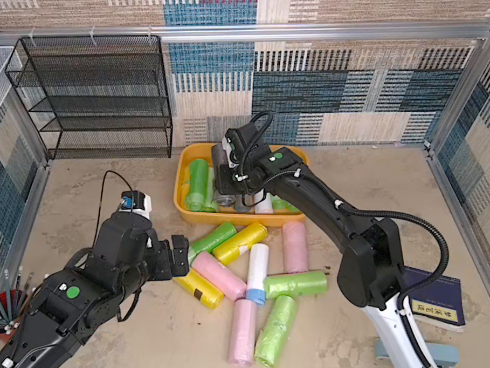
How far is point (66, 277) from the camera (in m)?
0.523
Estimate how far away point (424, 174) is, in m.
1.189
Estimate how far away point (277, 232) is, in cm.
104.4
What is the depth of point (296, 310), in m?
0.902
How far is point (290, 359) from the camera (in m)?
0.854
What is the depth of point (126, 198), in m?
0.629
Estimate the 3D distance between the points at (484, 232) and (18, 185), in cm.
125.0
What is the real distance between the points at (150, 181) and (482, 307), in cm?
87.9
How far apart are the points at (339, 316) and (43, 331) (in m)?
0.649
